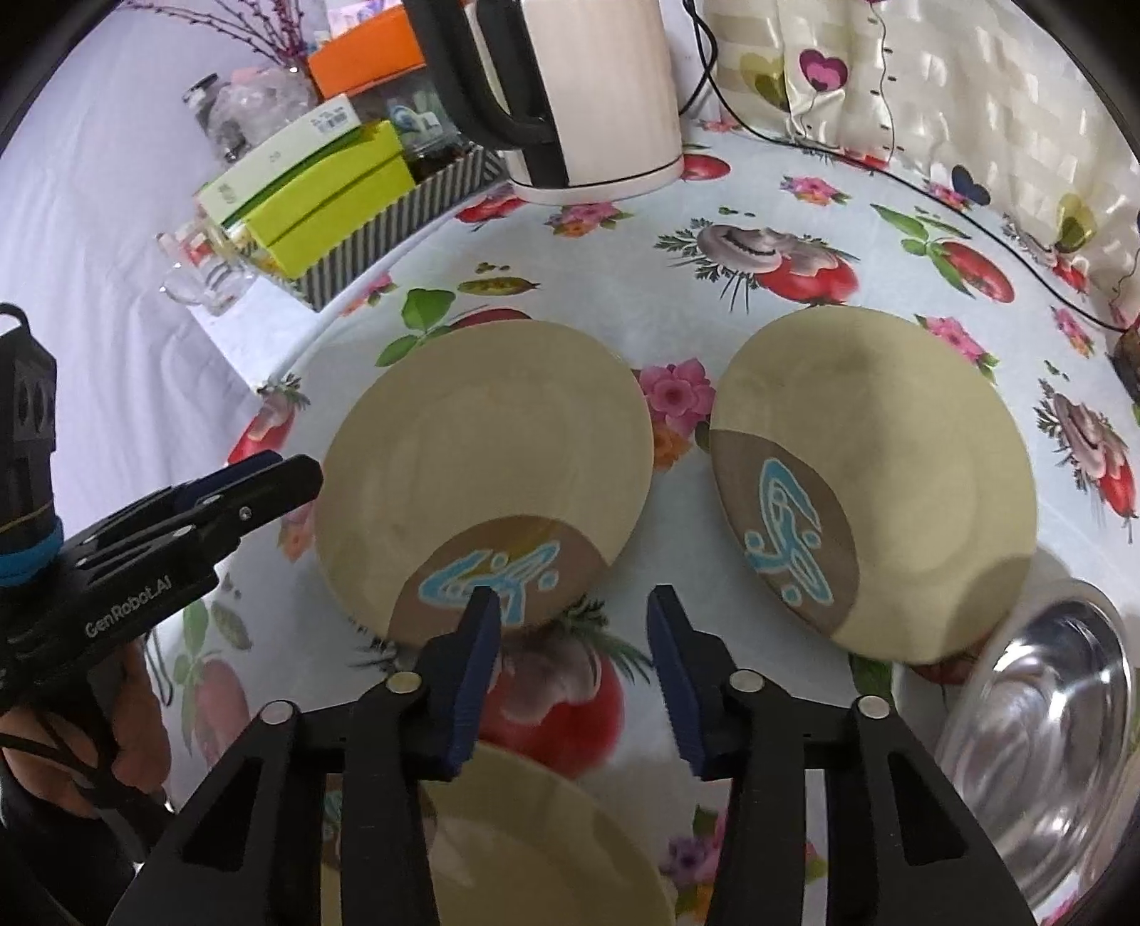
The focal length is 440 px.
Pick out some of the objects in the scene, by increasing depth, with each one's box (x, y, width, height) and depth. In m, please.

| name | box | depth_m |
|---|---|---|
| beige plate | [710, 306, 327, 358] | 0.138 |
| beige plate | [315, 321, 338, 324] | 0.173 |
| green box | [244, 122, 171, 157] | 0.269 |
| striped storage box | [294, 147, 210, 164] | 0.323 |

